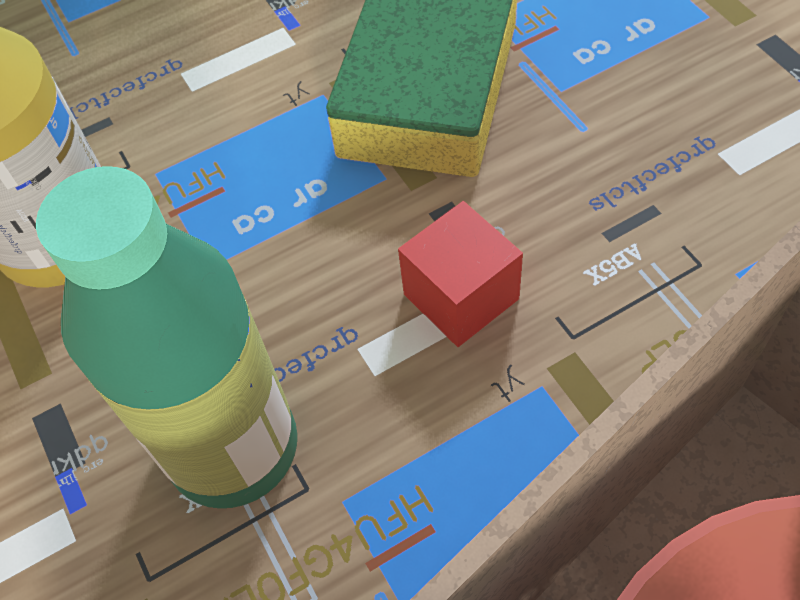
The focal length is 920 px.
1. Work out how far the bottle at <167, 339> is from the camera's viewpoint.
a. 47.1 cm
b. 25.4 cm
b. 25.4 cm
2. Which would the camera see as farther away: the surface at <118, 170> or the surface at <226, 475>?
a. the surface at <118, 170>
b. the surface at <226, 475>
b. the surface at <226, 475>
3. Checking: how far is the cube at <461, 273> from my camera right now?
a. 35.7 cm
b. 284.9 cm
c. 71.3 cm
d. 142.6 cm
a. 35.7 cm
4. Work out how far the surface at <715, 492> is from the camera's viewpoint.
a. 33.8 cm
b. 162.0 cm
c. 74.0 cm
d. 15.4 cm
a. 33.8 cm
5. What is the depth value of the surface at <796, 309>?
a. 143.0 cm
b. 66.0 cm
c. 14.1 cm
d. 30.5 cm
d. 30.5 cm
